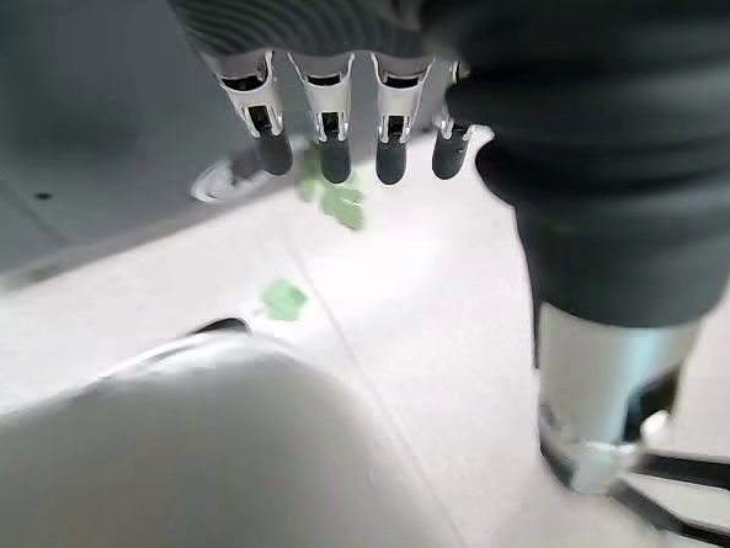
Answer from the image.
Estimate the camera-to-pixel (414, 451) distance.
58.5 centimeters
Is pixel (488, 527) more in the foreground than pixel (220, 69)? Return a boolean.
false
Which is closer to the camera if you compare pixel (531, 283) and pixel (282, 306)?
pixel (531, 283)
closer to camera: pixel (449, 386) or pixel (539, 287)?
pixel (539, 287)
